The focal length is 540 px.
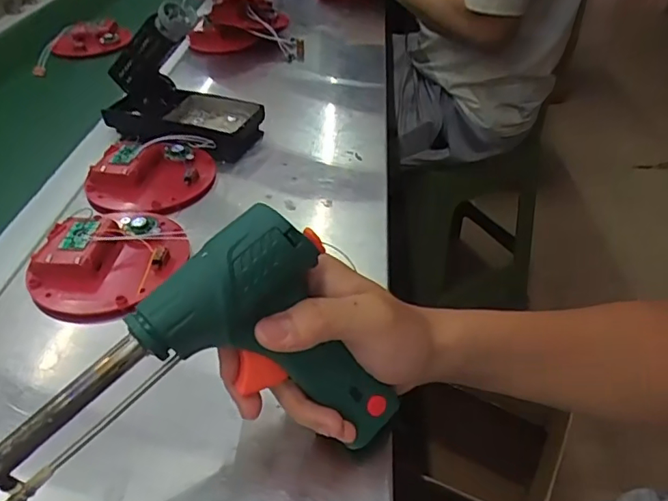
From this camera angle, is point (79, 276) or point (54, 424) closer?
point (54, 424)

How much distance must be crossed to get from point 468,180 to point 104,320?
92.0 centimetres

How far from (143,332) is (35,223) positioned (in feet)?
1.094

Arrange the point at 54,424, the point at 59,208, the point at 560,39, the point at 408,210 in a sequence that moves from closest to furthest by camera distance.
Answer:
the point at 54,424 → the point at 59,208 → the point at 560,39 → the point at 408,210

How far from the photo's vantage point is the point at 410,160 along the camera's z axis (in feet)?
3.417

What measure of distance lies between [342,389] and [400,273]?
122.4 cm

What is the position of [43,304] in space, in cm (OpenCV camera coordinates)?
(-21.8, 4.1, 40.3)

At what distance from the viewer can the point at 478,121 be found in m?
1.026

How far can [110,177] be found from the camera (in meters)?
0.518

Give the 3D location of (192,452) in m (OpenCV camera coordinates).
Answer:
(-0.107, 0.153, 0.408)

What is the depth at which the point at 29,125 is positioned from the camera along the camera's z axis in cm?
96.5

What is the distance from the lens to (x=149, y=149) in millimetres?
542

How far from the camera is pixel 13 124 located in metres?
0.955

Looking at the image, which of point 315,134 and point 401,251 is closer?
point 401,251

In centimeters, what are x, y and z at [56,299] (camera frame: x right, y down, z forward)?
(-21.0, 3.7, 40.7)

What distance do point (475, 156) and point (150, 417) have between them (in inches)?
33.28

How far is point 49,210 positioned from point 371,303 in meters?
0.382

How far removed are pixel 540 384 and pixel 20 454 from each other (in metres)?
0.295

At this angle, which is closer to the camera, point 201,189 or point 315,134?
point 201,189

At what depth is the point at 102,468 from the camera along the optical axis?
1.258 ft

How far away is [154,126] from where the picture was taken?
62.9cm

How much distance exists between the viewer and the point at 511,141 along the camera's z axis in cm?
105.3

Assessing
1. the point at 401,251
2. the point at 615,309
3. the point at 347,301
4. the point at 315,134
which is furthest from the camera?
the point at 315,134
